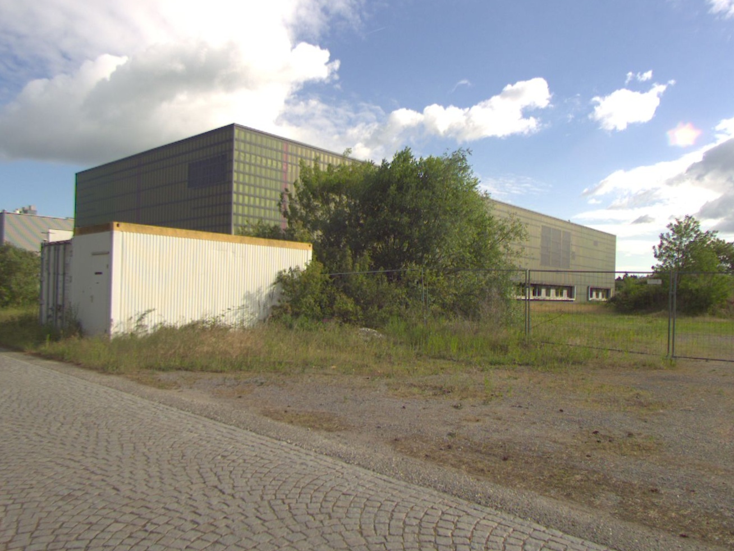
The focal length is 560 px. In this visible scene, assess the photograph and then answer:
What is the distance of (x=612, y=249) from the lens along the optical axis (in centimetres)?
7952

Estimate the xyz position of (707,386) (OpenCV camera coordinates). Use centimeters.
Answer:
(550, 173, 913)

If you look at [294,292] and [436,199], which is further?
[436,199]

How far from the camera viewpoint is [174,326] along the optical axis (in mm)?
12638

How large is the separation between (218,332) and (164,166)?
1105 inches

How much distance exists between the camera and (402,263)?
1997 centimetres

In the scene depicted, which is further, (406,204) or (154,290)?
(406,204)

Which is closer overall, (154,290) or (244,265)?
(154,290)

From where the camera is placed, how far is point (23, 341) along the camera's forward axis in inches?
486

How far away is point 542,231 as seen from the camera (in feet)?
205

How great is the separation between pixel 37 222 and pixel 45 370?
2461 inches

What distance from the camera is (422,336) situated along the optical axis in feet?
47.7

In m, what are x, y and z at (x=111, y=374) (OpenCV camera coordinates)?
(-4.19, 1.57, 9.00)

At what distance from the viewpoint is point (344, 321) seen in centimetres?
1595

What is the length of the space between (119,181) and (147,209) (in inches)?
196

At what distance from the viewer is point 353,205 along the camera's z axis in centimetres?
2328

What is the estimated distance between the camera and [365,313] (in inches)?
665

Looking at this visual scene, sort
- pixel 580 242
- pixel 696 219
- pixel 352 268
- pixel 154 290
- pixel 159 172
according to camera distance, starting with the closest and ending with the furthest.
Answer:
pixel 154 290
pixel 352 268
pixel 159 172
pixel 696 219
pixel 580 242

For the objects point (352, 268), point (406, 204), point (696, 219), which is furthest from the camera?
point (696, 219)

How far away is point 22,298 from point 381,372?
23.7m

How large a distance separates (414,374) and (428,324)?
736 centimetres

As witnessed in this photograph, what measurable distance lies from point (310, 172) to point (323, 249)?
3.09 meters

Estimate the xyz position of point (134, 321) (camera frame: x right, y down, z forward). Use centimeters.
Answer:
(-541, 104, 1280)
